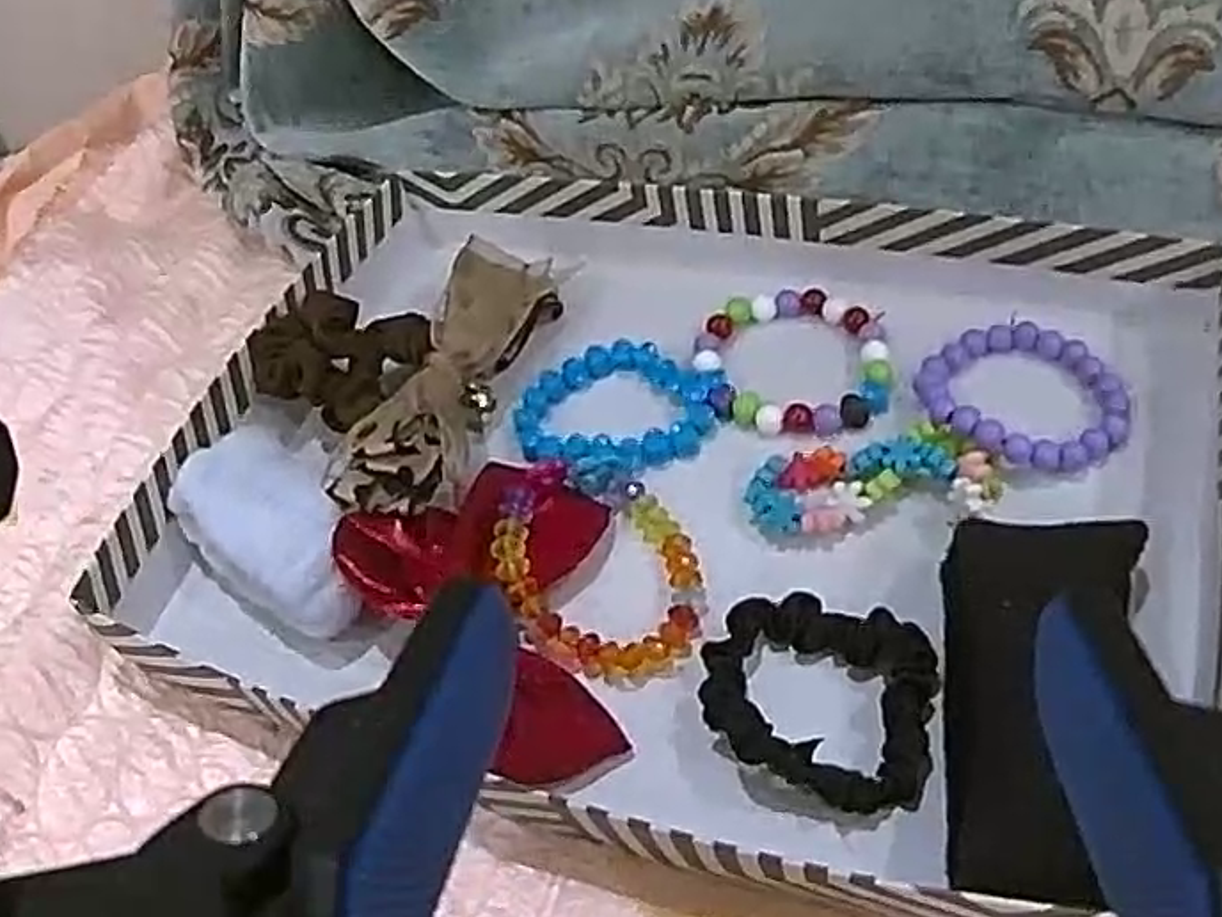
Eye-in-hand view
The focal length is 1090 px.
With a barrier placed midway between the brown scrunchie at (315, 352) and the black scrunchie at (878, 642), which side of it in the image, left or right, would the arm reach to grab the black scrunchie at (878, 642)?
right
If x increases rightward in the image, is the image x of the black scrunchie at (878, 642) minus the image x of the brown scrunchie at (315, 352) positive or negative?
positive
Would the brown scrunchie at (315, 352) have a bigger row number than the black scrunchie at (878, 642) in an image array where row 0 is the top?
no
